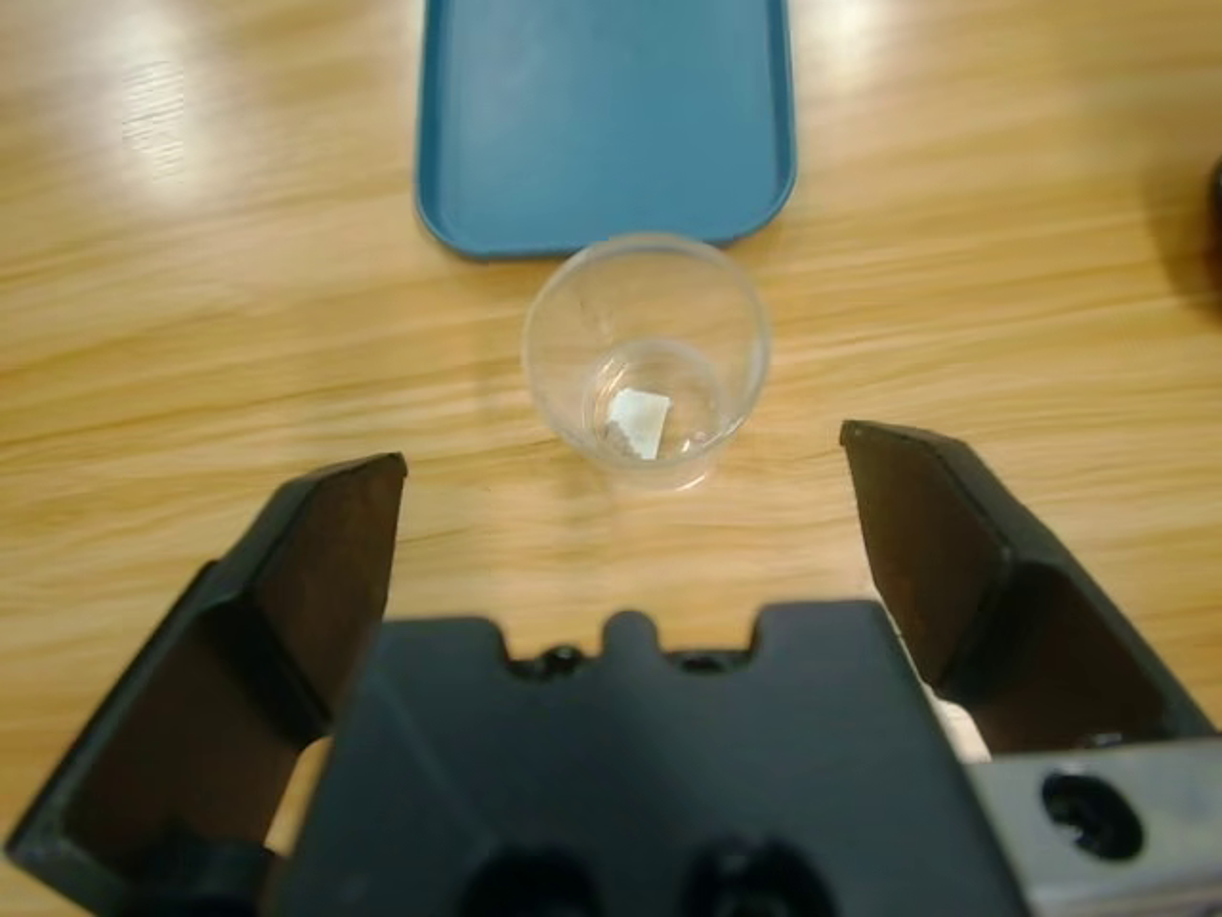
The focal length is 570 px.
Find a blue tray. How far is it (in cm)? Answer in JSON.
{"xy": [583, 123], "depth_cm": 26.8}
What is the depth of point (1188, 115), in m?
0.240
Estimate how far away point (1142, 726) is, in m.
0.061
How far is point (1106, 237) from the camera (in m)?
0.238
